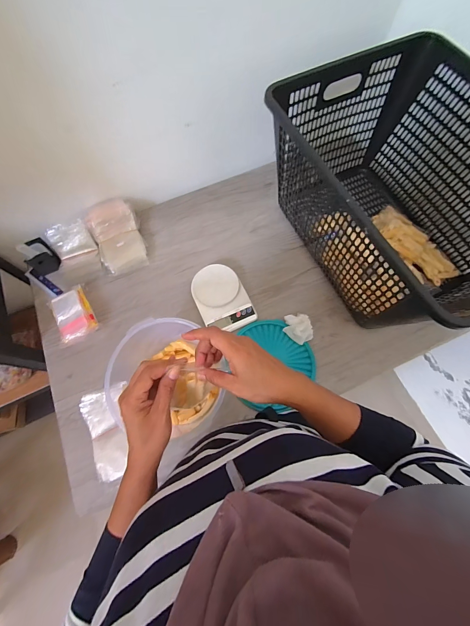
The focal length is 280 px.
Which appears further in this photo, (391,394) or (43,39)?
(391,394)

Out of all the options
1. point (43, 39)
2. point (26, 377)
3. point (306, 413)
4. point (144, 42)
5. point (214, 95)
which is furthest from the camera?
point (26, 377)

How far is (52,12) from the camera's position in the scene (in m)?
0.523

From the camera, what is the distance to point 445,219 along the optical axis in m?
0.712

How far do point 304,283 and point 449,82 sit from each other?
517 millimetres

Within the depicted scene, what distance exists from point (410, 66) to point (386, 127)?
5.00 inches

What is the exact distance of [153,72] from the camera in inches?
25.96

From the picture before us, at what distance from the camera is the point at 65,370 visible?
2.107 ft

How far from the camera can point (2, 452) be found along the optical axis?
4.093ft

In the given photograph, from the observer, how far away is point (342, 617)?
174 millimetres

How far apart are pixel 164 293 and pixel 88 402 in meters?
0.311

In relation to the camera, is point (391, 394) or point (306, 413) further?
point (391, 394)

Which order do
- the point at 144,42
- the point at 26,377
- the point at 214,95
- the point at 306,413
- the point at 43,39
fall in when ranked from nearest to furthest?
the point at 306,413 → the point at 43,39 → the point at 144,42 → the point at 214,95 → the point at 26,377

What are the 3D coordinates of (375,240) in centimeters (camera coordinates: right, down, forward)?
(21.4, -11.4, 42.9)

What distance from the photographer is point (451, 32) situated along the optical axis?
0.580 metres

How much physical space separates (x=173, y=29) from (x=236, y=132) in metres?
0.274

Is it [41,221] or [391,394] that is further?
[391,394]

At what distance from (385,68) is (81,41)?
0.688m

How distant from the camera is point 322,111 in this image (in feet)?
2.060

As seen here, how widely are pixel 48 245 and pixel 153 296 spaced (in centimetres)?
30.1

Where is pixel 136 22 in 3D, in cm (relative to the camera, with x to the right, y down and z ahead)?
(-23.0, -67.7, 58.9)

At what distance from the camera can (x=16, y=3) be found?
0.488 meters

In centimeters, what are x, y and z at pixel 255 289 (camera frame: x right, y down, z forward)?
(5.0, -6.4, 72.7)
